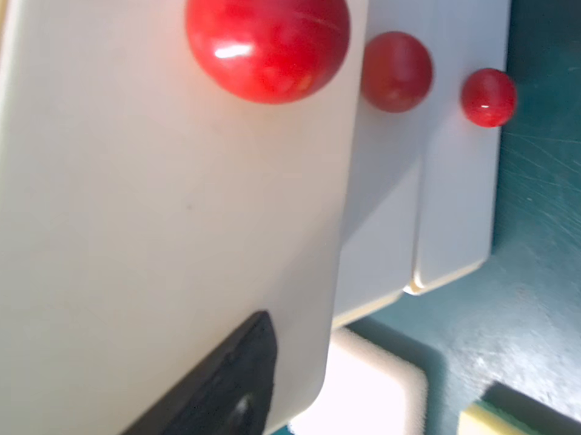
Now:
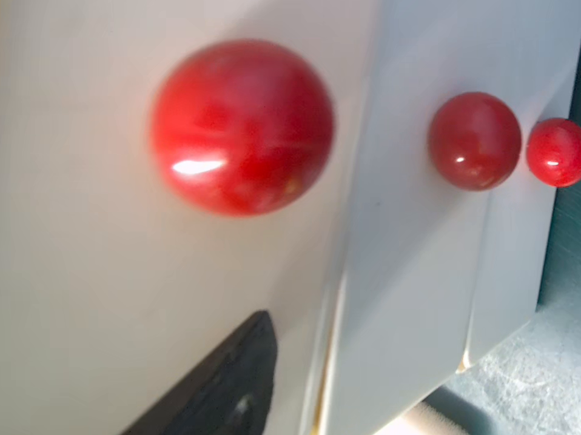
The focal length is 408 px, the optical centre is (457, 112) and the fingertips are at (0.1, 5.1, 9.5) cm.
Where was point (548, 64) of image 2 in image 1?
[477, 26]
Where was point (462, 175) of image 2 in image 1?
[385, 99]
